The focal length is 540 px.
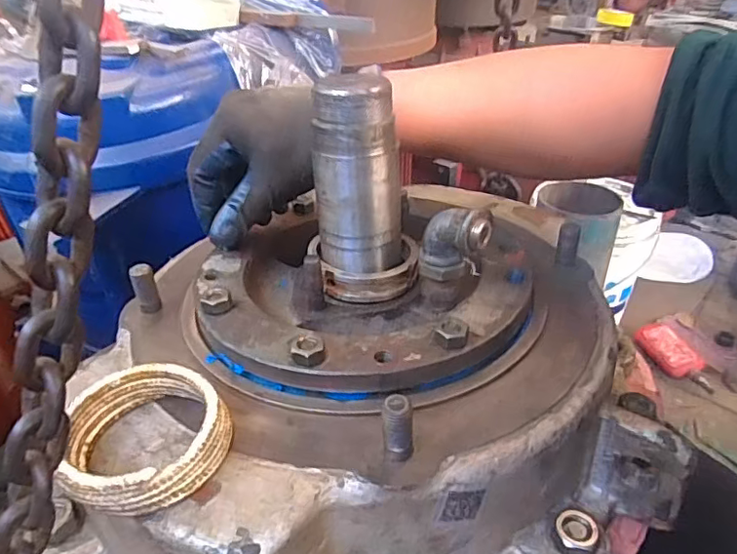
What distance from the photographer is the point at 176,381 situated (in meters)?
0.321

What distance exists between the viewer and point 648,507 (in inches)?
13.08

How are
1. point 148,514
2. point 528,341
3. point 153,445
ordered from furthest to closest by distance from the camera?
point 528,341, point 153,445, point 148,514

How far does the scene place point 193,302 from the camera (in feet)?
1.274

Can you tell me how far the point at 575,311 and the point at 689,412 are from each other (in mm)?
949

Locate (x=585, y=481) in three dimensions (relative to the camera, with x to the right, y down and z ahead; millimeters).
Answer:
(139, 131, 348)

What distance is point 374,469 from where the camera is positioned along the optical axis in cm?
27.7

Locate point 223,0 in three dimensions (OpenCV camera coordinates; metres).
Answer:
(-0.185, -0.353, 0.694)

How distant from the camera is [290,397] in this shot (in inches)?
12.56

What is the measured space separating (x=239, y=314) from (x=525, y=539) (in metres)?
0.224

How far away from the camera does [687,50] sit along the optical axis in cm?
36.9

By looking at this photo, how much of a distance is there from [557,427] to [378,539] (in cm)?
11.4

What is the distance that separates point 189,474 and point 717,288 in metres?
1.556

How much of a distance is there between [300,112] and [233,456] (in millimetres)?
237

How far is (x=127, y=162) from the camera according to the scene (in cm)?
56.9

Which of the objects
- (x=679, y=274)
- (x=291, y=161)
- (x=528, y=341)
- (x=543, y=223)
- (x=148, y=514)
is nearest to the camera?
(x=148, y=514)

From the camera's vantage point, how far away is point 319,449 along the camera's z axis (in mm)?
291

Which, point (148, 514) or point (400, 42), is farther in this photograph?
point (400, 42)

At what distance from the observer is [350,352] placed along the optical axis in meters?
0.324

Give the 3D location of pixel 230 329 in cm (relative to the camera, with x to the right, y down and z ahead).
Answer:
(-8.8, 3.3, 34.7)

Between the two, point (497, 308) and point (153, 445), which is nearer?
point (153, 445)

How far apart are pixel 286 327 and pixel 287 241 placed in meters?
0.136
